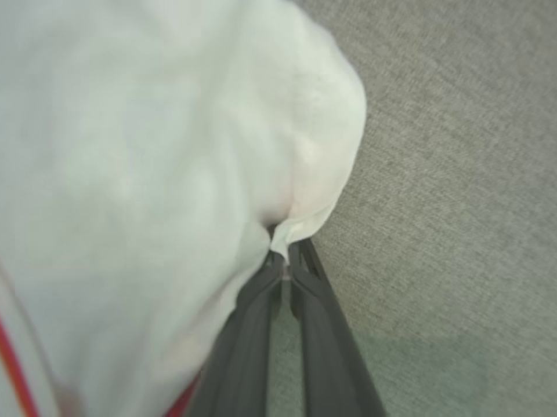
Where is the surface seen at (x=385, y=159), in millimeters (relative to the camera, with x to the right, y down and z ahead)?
(35, -16, 94)

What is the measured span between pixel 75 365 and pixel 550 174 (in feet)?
0.59

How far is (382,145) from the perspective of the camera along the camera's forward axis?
93 millimetres

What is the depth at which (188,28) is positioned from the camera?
86mm

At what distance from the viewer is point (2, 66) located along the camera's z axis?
87 millimetres

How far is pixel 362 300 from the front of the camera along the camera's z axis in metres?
0.10

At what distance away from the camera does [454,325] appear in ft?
0.34

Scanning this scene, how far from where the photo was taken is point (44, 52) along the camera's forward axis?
0.09 m

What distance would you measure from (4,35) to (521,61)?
0.564 feet

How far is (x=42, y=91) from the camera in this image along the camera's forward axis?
90 millimetres

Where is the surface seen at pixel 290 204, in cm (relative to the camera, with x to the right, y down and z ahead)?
(0.4, -0.1, 9.5)

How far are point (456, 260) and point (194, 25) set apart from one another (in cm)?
11.6

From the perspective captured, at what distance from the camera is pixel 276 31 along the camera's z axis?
3.39 inches

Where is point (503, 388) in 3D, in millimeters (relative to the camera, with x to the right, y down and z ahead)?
(87, 70, 107)

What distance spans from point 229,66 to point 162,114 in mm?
27

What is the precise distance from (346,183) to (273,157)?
0.03 meters

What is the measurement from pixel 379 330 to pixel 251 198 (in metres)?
0.06

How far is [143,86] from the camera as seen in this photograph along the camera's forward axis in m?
0.09
